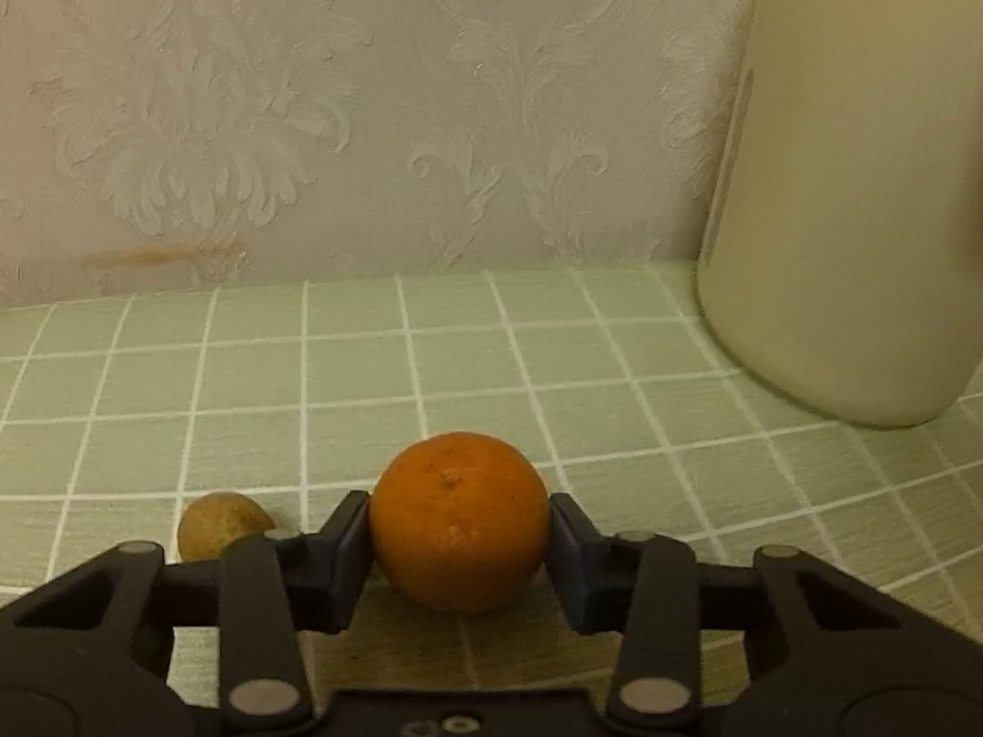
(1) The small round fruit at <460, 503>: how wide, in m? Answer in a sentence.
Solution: The width across the small round fruit at <460, 503> works out to 0.036 metres.
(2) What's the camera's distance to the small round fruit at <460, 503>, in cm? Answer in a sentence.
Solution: From the lens, the small round fruit at <460, 503> is about 12.7 centimetres away.
